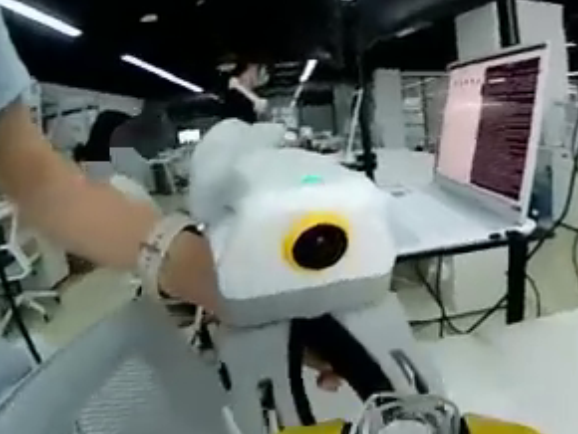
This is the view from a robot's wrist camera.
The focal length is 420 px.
* **which farther pixel 437,239 or pixel 110,361:** pixel 437,239
* **distance camera to pixel 252,225:** 15 cm
* **lens-to-pixel 479,178 distance:** 58 cm
* **pixel 252,371 depth value:** 16 cm
* **pixel 188,417 distance from viewpoint:** 29 cm
